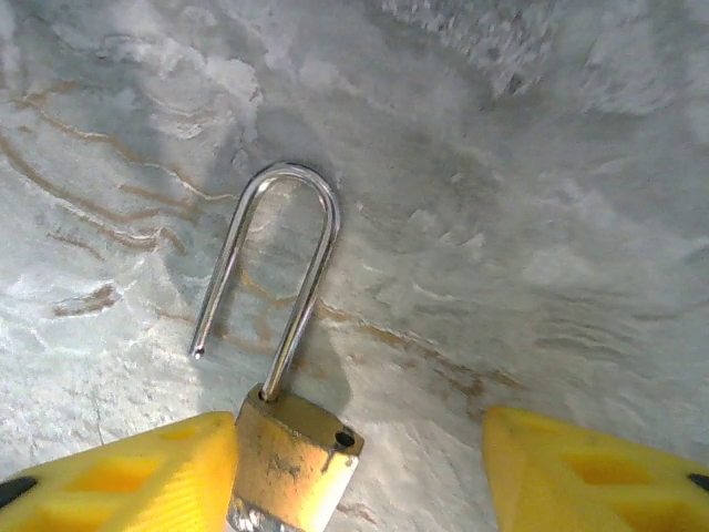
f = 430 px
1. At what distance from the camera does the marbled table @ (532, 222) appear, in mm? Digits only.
85
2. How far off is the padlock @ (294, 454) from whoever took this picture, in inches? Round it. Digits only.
4
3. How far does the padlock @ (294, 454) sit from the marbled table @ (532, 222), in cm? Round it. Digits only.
7
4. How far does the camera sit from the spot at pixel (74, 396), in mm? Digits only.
127
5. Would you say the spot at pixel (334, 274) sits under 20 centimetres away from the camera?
Yes.
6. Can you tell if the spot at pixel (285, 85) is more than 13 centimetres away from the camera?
No.
